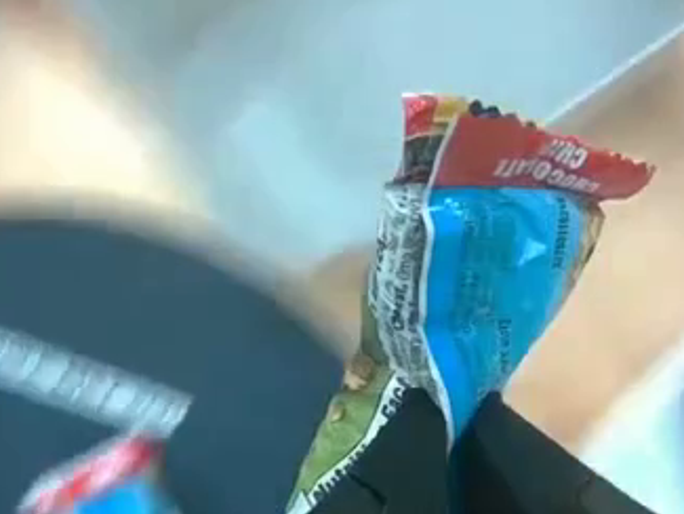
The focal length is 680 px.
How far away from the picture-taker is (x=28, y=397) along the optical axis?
0.267 meters

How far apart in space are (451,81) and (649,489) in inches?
6.47

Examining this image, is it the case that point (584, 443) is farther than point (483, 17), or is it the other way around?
point (483, 17)

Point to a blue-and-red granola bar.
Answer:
[487,262]

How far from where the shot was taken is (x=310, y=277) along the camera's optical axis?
10.20 inches

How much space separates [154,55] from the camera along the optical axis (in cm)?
28.6

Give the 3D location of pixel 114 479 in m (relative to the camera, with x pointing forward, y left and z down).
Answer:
(0.243, 0.081, 0.080)

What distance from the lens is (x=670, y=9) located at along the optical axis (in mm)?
251

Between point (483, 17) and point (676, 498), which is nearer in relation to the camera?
point (676, 498)

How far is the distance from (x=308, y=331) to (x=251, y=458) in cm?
5.1

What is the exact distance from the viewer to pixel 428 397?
0.327ft

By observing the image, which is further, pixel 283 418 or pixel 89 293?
pixel 89 293

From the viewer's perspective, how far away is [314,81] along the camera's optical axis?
0.272m

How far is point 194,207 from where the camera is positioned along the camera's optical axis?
27.3 centimetres

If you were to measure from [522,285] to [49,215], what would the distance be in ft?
0.783

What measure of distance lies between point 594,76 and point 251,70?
0.434 feet

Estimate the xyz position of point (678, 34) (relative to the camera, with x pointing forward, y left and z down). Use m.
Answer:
(0.252, -0.126, -0.083)

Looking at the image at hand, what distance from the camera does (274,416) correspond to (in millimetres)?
250
